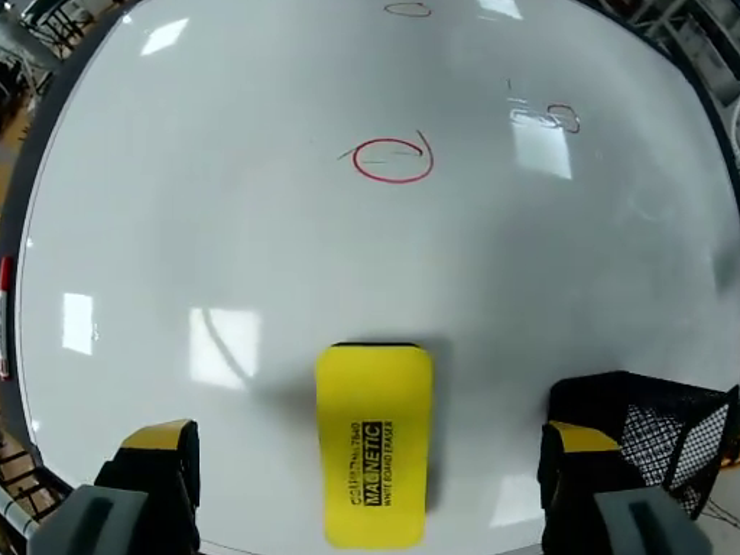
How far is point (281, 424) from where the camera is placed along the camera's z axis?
14.2cm

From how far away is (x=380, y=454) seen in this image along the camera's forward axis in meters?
0.12

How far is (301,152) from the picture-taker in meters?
0.16

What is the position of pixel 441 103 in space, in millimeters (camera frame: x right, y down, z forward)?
(44, -110, 165)

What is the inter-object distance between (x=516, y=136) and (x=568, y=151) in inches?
1.69

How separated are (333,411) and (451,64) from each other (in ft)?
0.74

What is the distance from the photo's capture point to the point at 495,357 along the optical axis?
5.83 inches

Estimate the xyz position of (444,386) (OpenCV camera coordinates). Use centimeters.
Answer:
(3.8, 5.6, 14.6)

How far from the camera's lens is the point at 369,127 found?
0.531 feet

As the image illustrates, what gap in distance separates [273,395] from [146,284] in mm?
104

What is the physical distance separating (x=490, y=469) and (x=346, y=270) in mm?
140

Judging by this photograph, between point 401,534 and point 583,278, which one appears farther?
point 583,278

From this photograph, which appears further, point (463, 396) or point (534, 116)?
point (534, 116)

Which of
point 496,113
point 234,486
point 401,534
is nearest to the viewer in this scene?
point 401,534

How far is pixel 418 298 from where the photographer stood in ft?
0.50

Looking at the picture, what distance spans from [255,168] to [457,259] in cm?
12.3

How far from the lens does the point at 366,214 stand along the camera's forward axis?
0.16 metres

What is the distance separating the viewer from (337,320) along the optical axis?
0.15 m

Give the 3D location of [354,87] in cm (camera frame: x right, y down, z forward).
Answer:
(-0.9, -12.0, 16.5)

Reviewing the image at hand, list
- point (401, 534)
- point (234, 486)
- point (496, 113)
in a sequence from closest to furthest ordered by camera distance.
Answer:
point (401, 534) < point (234, 486) < point (496, 113)

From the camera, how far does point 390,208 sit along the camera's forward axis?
15.6 cm

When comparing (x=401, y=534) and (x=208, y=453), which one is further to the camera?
(x=208, y=453)

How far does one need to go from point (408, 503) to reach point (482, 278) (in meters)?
0.12
